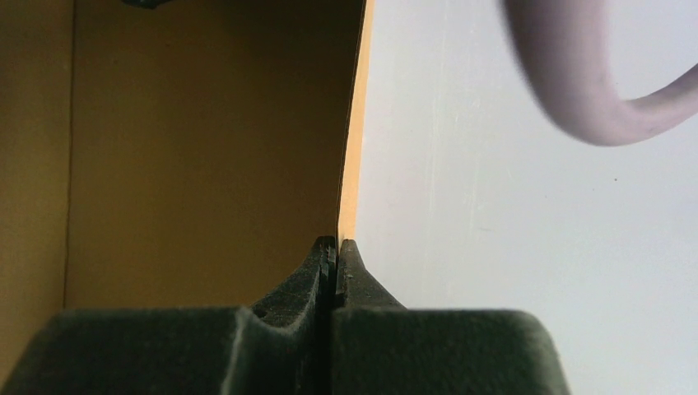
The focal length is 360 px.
Which of these is closer to the viewer: the surface at (88,103) or the surface at (474,85)?

The surface at (88,103).

Which of these is closer to the viewer: the surface at (553,241) or the surface at (271,107)?

The surface at (271,107).

Which of these is closer to the viewer: the surface at (607,249) or the surface at (276,300)?

The surface at (276,300).

Estimate the real-world distance between the surface at (474,85) and the surface at (88,103).

49.2 cm.

Looking at this photo, what's the depth of the surface at (441,137)?

56.7 cm.

The surface at (441,137) from the surface at (271,107), distance?

41.8 cm.

